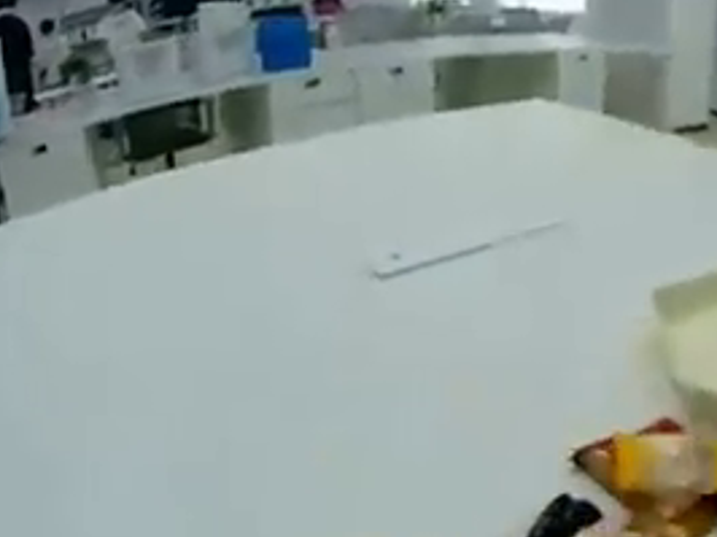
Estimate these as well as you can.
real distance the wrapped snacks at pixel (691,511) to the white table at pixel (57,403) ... 0.46 metres
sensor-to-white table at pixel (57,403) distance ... 0.41 metres
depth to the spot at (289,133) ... 2.41 metres
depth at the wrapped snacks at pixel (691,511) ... 0.24 metres
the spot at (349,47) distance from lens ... 3.49 metres
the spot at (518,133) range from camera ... 1.01 metres
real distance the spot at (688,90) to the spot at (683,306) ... 4.41 metres
